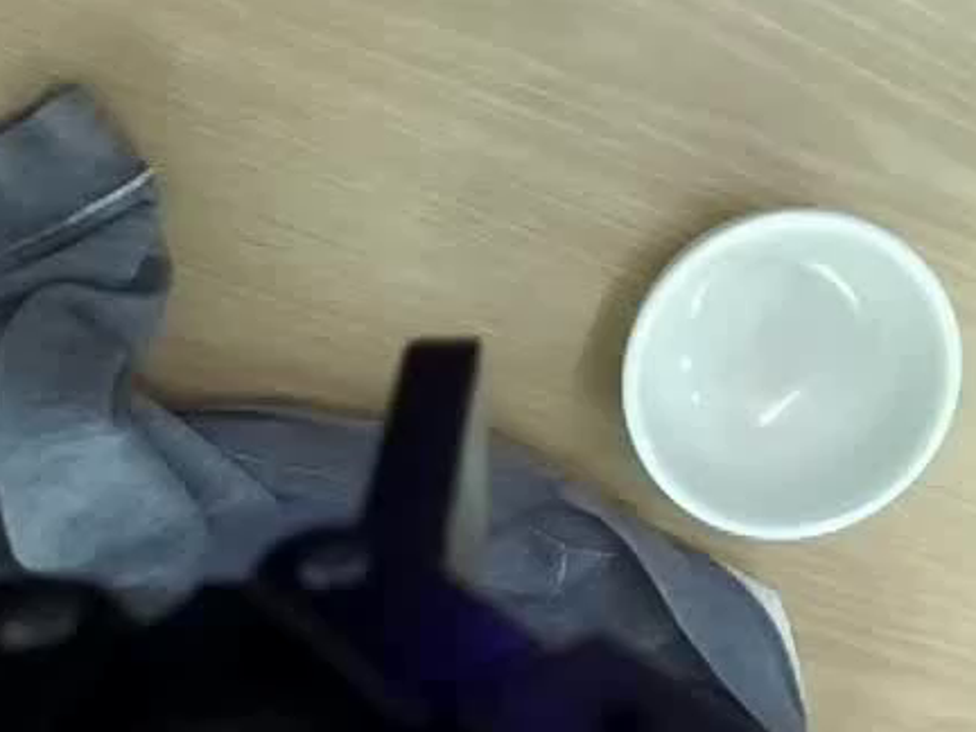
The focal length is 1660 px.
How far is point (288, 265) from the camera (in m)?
0.648
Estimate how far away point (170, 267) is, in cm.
63.9
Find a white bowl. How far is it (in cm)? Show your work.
Location: (796, 337)
Endpoints: (624, 375), (959, 375)
Apparent size = 959 - 624 = 335 px
Actual size ~ 12.7 cm
Distance = focal length * actual size / apparent size = 1660 * 12.7 / 335 = 62.9 cm
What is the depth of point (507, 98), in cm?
64.3
